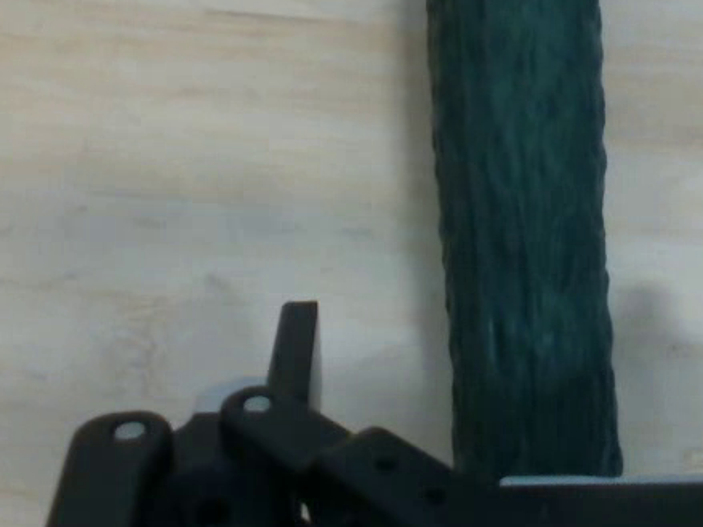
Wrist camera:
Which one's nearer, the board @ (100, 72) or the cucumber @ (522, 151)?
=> The cucumber.
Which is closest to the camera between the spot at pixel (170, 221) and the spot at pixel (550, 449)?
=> The spot at pixel (550, 449).
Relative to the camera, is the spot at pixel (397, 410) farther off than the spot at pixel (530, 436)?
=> Yes.
